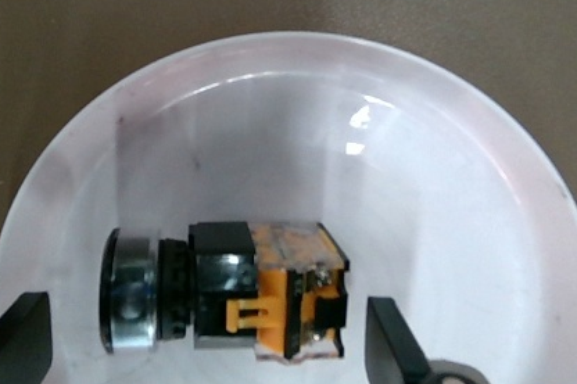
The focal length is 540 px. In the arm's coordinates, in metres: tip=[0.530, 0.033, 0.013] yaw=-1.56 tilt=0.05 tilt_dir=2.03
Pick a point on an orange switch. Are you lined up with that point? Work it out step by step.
Orange switch: at (225, 289)
Where the gripper would land: (213, 309)
Error right in the image ≈ 0.005 m
Error up in the image ≈ 0.015 m
Image right, in the arm's axes = (cos(yaw), sin(yaw)) = (cos(-1.56), sin(-1.56)) = (0.011, -1.000)
Image up, in the arm's axes = (-sin(yaw), cos(yaw)) = (1.000, 0.011)
Move = error right × image right + error up × image up = 0.005 × (0.011, -1.000) + 0.015 × (1.000, 0.011) = (0.015, -0.005) m
New position = tip + move = (0.530, 0.033) + (0.015, -0.005) = (0.545, 0.028) m
Distance to move = √(0.015² + (-0.005)²) = 0.016 m
Lined up (within 0.02 m)? 0.016 < 0.02, so yes
